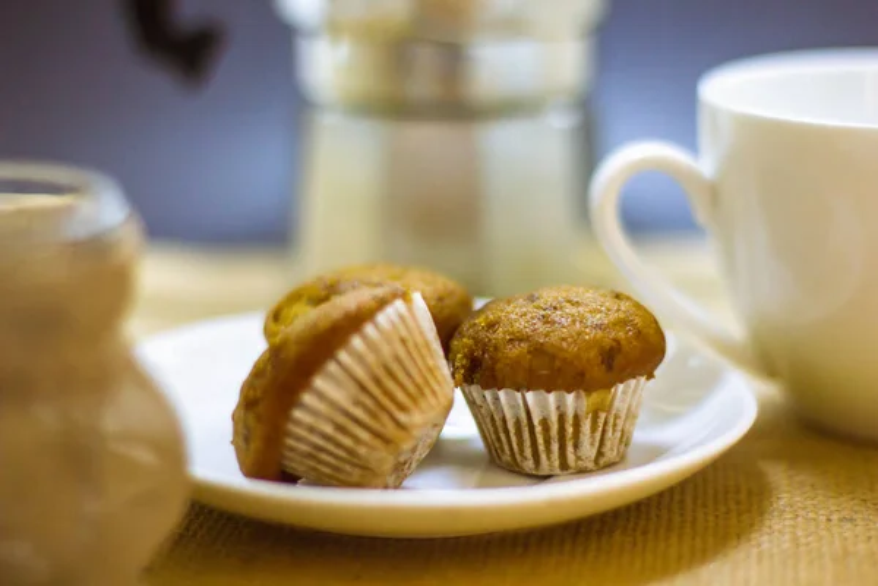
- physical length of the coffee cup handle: 6.9 cm.
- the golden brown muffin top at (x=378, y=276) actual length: 4.8 cm.
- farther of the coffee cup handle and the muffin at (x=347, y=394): The coffee cup handle.
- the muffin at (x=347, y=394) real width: 5.1 cm.
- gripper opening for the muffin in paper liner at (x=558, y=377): 4.7 cm.
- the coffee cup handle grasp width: 2.8 cm.
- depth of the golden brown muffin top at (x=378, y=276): 44.5 cm.
